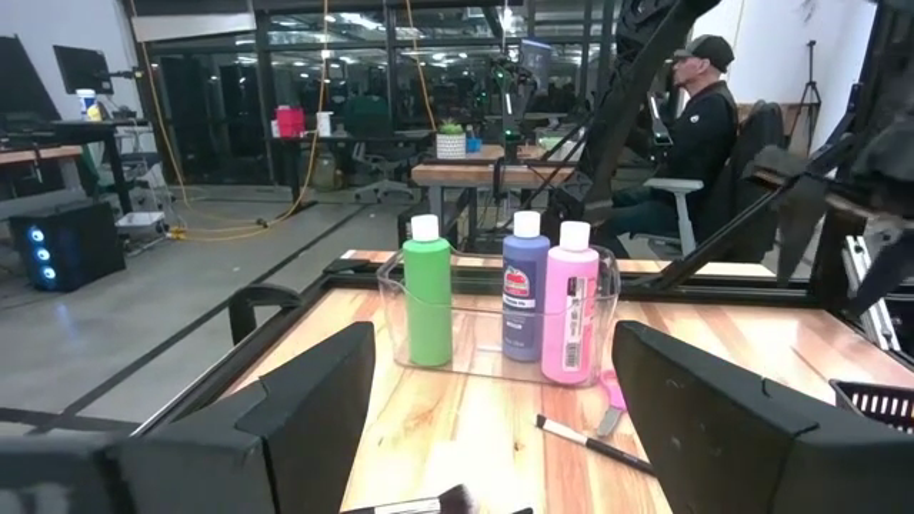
Given a 20 millimetres finger opening, is the green bottle at (426, 249) narrow enough? (Y/N) N.
Do you think the pink bottle at (573, 263) is narrow enough for the gripper fingers if they open to 26 millimetres? (Y/N) N.
Horizontally in the photo, is the path from the green bottle at (426, 249) to the pink bottle at (573, 263) to the right or to the left? Right.
Does the blue bottle at (524, 244) have a width smaller than 20 millimetres? (Y/N) N.
